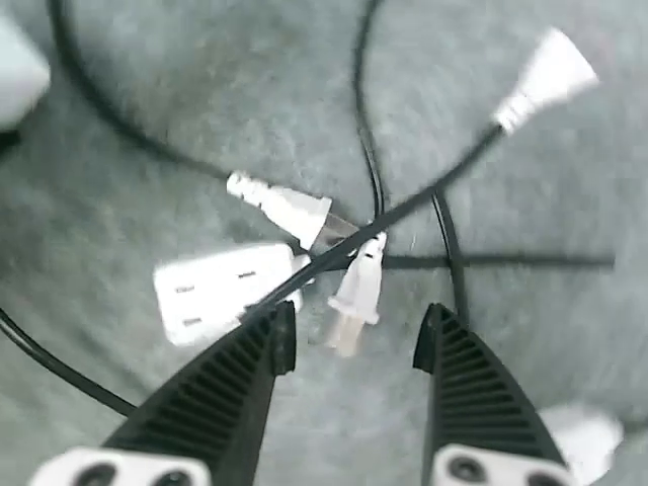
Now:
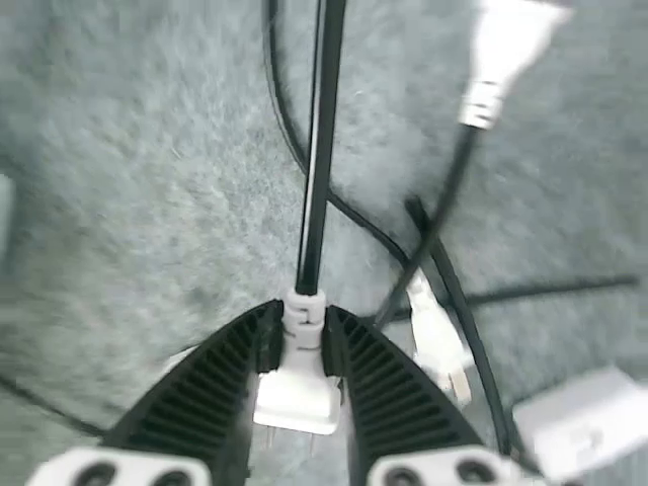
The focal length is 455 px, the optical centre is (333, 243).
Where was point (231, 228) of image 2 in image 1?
[288, 174]
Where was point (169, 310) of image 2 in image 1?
[198, 242]
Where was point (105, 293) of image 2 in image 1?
[139, 207]
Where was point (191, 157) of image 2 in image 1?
[277, 97]
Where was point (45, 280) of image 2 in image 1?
[79, 178]
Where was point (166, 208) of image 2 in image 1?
[235, 138]
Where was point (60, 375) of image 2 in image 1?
[47, 289]
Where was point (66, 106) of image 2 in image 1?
[180, 17]
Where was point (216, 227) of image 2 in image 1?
[275, 169]
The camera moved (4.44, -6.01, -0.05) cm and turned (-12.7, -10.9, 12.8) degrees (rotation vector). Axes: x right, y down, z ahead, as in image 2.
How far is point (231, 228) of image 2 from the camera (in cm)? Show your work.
Same point in image 1: (288, 174)
Lens distortion: small
Without the rotation = (288, 174) rotated by (12.7, 10.9, -12.8) degrees = (348, 69)
Disparity in y = 69 - 228 = -159 px
Pixels from centre = 69 - 243 = -174 px
Depth = (focal length · move down - pixels from centre · move ahead) / disparity = (455 · (-6.01) - (-174) · (-0.05)) / (-159) = (-2734.55 - 8.7) / (-159) = -2743.25 / (-159) = 17.3 cm
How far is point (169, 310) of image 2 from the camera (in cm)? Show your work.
Same point in image 1: (198, 242)
Lens distortion: small
Without the rotation = (198, 242) rotated by (12.7, 10.9, -12.8) degrees = (278, 162)
Disparity in y = 162 - 310 = -148 px
Pixels from centre = 162 - 243 = -81 px
Depth = (focal length · move down - pixels from centre · move ahead) / disparity = (455 · (-6.01) - (-81) · (-0.05)) / (-148) = (-2734.55 - 4.05) / (-148) = -2738.6 / (-148) = 18.5 cm
